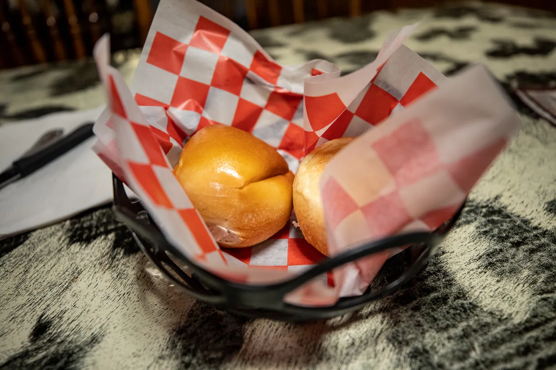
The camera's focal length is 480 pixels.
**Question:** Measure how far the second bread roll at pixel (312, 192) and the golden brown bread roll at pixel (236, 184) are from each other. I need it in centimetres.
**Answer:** roughly 5.1 centimetres

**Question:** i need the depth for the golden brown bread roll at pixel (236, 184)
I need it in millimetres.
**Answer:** roughly 319 millimetres

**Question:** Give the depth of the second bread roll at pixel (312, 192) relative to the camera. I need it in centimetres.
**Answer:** roughly 31.5 centimetres

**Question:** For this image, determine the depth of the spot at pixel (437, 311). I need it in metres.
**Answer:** roughly 0.286 metres

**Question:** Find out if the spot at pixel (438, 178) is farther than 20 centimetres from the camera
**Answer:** yes

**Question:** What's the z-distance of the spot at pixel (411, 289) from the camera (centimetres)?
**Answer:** roughly 30.1 centimetres

